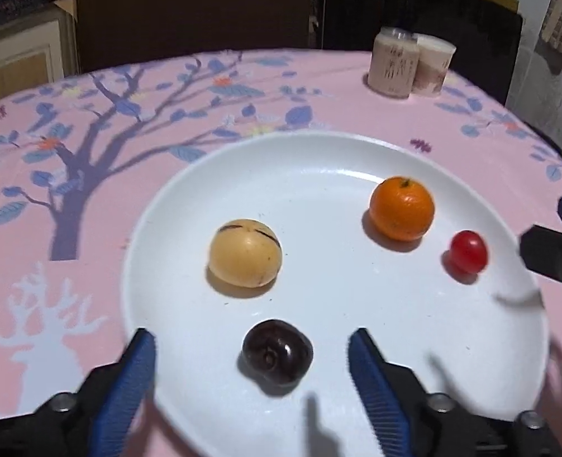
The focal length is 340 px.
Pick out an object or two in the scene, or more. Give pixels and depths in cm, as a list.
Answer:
- tan round fruit (245,257): 17.8 cm
- dark purple plum (277,357): 14.2 cm
- small red tomato (468,254): 20.0 cm
- white plate (452,350): 17.7 cm

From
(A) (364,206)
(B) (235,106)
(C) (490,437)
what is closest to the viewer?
(C) (490,437)

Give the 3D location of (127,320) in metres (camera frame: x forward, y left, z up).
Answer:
(0.141, 0.069, -0.041)

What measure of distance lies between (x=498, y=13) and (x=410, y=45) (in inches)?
50.17

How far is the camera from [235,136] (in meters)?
0.329

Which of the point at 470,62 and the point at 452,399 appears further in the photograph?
the point at 470,62

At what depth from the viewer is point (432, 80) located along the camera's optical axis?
445 mm

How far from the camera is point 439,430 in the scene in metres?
0.063

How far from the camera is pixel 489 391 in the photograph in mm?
152

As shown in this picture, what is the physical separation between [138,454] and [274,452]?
0.068 metres

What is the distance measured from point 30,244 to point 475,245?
0.314 metres

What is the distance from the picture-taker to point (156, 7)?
945 mm

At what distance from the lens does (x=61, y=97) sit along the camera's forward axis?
1.269 feet

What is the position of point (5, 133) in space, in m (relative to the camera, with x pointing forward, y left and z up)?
(0.322, 0.346, 0.130)

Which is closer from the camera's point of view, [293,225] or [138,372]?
[138,372]

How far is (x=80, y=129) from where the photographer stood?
0.322 meters

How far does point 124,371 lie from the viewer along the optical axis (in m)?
0.083

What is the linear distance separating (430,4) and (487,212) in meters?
1.252
